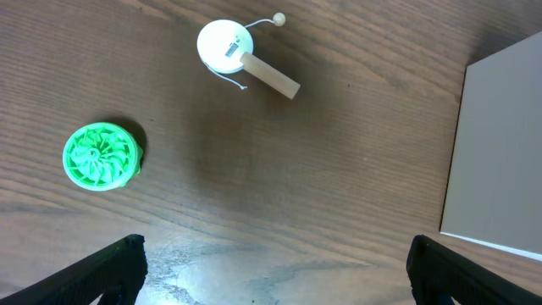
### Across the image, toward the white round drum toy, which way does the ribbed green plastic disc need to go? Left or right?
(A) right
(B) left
A

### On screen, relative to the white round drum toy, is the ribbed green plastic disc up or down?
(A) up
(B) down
B

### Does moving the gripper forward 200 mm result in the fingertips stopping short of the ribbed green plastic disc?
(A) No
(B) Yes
A

